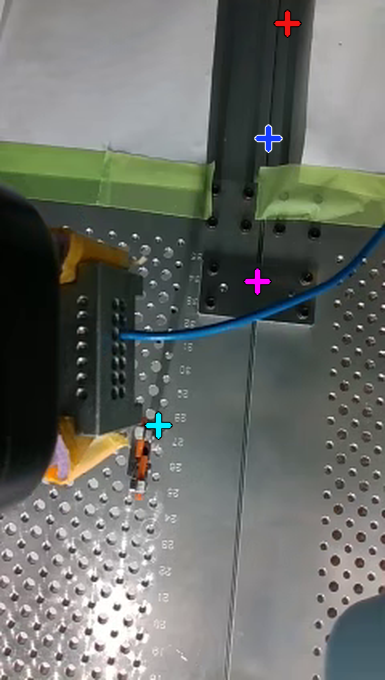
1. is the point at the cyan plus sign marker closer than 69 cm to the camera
yep
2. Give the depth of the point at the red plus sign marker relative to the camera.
That's 46.3 cm.
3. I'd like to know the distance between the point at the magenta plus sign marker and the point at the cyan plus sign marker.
Roughly 14.9 cm.
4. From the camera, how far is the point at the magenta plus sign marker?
Its depth is about 41.5 cm.
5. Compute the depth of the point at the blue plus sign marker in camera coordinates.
Roughly 44.6 cm from the viewpoint.
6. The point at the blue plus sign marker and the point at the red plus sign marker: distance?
Roughly 12.1 cm in a straight line.
